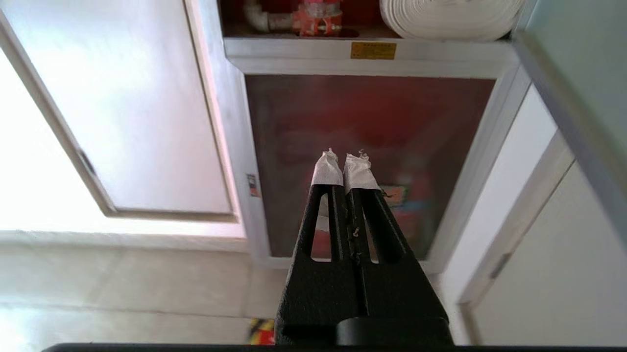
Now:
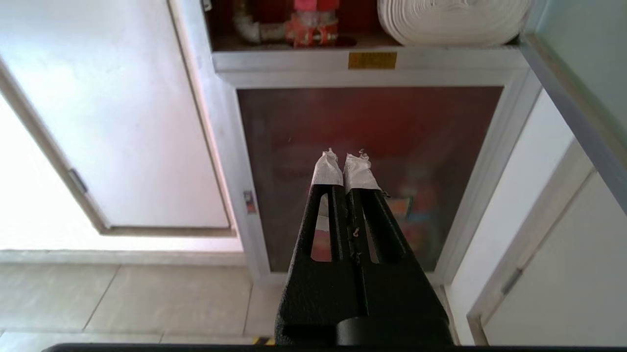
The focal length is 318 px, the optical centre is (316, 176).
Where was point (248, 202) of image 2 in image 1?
[251, 185]
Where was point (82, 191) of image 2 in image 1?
[90, 173]
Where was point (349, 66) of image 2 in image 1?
[352, 56]
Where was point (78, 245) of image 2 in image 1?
[83, 226]
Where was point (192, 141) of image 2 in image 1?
[198, 127]
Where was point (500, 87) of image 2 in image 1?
[493, 80]
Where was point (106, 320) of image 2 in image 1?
[109, 300]
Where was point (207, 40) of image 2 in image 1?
[219, 27]
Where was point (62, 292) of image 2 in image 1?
[67, 271]
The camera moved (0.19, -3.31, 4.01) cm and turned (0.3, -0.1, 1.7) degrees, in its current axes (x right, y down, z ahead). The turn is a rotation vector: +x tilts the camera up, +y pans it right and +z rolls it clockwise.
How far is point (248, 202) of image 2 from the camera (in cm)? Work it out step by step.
Match in image 1: (251, 185)
Lens distortion: small
With the camera's turn undone = (251, 185) rotated by (-0.3, 0.1, -1.7) degrees = (252, 189)
Disparity in y = 189 - 202 = -13 px
Pixels from centre = 189 - 176 = 13 px
Depth = (focal length · move down - pixels from centre · move ahead) / disparity = (318 · (-3.31) - 13 · 4.01) / (-13) = (-1052.58 - 52.13) / (-13) = -1104.71 / (-13) = 85.0 cm
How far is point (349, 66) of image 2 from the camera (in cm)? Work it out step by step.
Match in image 1: (352, 56)
Lens distortion: small
With the camera's turn undone = (352, 56) rotated by (-0.3, 0.1, -1.7) degrees = (349, 57)
Disparity in y = 57 - 66 = -9 px, too small to triangulate
Depth ≈ 60.7 cm
